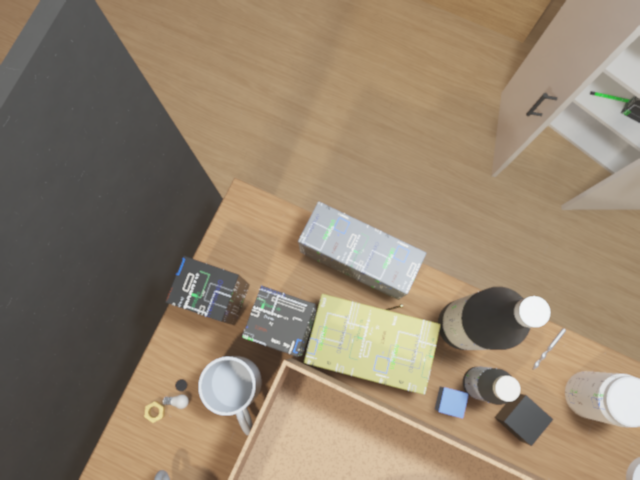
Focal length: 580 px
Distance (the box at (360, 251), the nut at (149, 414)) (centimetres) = 39.0
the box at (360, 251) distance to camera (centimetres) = 80.0
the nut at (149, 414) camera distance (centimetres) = 84.4
